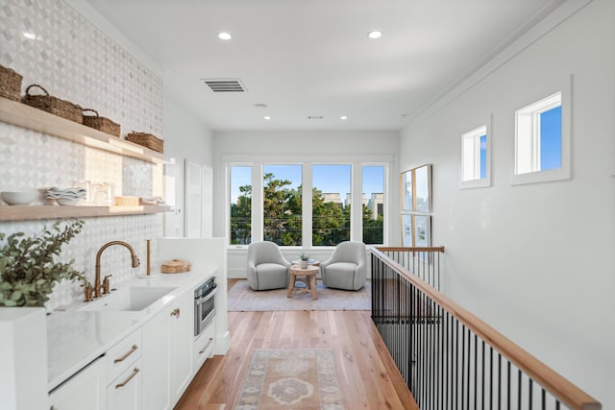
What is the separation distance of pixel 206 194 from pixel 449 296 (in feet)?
13.8

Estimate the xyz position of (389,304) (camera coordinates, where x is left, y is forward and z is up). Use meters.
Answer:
(-0.88, 3.78, -1.07)

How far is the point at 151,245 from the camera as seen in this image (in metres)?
3.26

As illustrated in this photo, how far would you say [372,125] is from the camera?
6.19 metres

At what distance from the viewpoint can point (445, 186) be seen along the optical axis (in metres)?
4.52

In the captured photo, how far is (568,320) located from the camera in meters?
2.35

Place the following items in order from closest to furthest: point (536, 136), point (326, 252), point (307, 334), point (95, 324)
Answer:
point (95, 324), point (536, 136), point (307, 334), point (326, 252)

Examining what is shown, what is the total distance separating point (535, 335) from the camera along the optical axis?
267cm

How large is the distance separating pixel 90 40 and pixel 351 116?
12.5ft

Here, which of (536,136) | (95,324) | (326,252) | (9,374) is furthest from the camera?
(326,252)

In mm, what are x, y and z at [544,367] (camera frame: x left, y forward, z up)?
(-809, 1204, -554)

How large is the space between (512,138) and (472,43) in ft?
2.88

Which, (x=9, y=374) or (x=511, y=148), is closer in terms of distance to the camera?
(x=9, y=374)

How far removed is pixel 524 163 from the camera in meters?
2.96

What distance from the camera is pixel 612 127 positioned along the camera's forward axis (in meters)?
2.01

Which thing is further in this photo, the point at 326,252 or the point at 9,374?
the point at 326,252

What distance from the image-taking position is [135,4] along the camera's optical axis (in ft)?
7.91

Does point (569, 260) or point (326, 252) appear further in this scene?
point (326, 252)

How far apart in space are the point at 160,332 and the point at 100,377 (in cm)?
63

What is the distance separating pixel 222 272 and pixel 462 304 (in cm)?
258

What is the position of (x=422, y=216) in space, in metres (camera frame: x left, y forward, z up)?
(-1.72, 5.29, -0.17)

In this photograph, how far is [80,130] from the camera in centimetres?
204

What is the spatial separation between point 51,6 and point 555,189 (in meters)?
3.48
